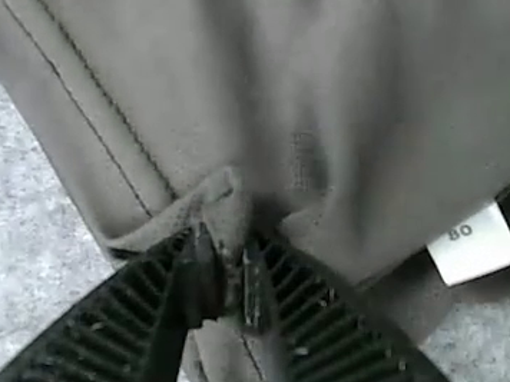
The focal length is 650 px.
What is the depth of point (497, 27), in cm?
13.2
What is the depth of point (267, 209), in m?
0.14
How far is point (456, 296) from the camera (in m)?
0.14
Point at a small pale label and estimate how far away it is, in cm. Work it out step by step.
Location: (479, 246)
Edges: (436, 266), (509, 230)
Apparent size = sqrt((509 - 436)^2 + (266 - 230)^2) = 81 px
True size: about 1.6 cm
Depth = focal length * true size / apparent size = 650 * 1.6 / 81 = 12.8 cm
